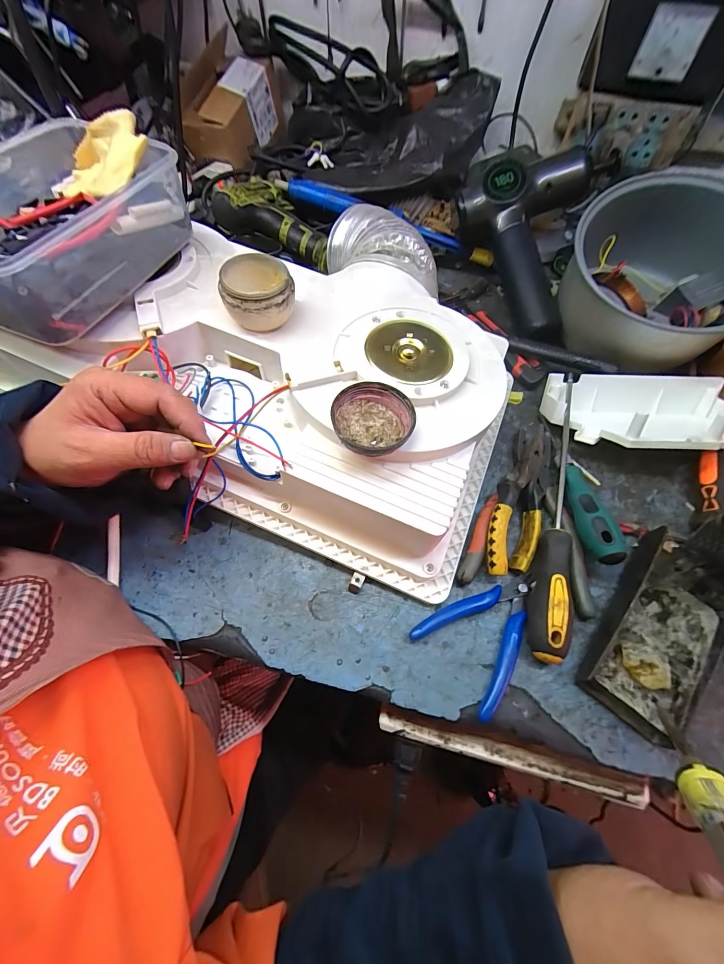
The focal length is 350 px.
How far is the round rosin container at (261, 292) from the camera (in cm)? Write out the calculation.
Edges: (257, 252), (257, 333)
Physical size ≈ 7.3 cm
Apparent size = 333 - 252 = 81 px
Depth = focal length · physical size / apparent size = 350 · 7.3 / 81 = 31.5 cm
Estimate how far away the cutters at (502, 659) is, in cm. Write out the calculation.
Edges: (523, 581), (481, 722)
Physical size ≈ 12.5 cm
Apparent size = √((523 - 481)² + (722 - 581)²) = 147 px
Depth = focal length · physical size / apparent size = 350 · 12.5 / 147 = 29.8 cm
